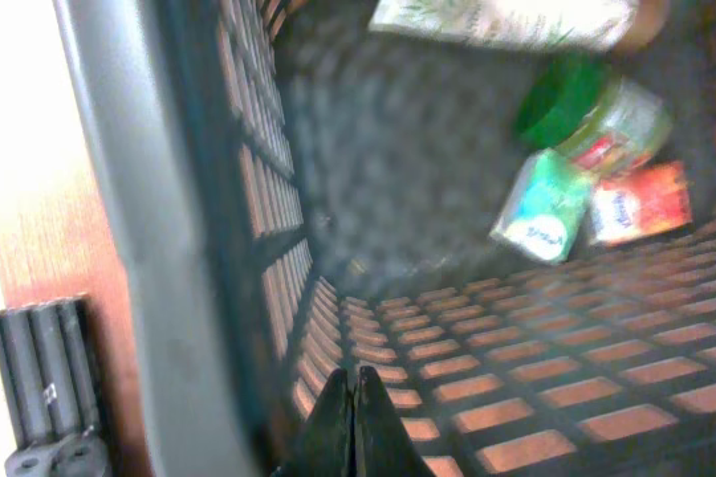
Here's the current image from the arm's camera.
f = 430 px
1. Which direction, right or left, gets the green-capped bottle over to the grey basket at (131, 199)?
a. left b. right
a
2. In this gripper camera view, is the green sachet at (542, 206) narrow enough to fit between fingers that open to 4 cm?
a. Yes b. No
b
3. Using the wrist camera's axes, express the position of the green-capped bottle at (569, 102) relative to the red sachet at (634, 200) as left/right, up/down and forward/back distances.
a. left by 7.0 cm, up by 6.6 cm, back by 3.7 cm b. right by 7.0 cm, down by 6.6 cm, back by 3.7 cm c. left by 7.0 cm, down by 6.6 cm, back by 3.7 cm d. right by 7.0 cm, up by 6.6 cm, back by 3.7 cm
a
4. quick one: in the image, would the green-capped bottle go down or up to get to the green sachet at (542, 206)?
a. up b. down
b
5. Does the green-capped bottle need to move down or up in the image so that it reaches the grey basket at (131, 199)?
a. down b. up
a
